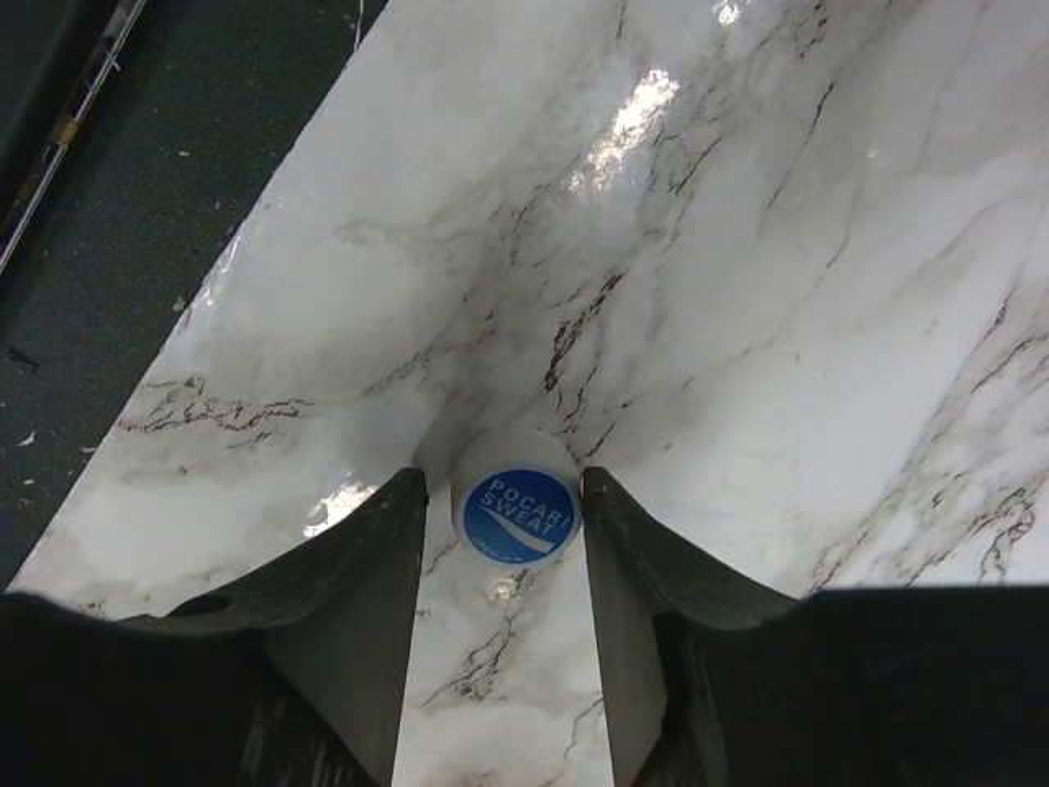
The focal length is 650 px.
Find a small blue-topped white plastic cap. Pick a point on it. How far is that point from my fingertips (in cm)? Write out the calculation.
Where the fingertips would meet: at (502, 482), depth ≈ 14.9 cm
Small blue-topped white plastic cap: at (515, 476), depth ≈ 13.6 cm
Forward = object depth - fingertip depth = 13.6 - 14.9 = -1.3 cm
Right of the fingertips ≈ 0.3 cm
Down from the fingertips ≈ -0.3 cm
Straight-line distance = sqrt(forward^2 + right^2 + down^2) = sqrt((-1.3)^2 + 0.3^2 + (-0.3)^2) = 1.4 cm
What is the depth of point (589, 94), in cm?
12.3
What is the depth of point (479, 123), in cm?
12.4
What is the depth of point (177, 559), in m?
0.156
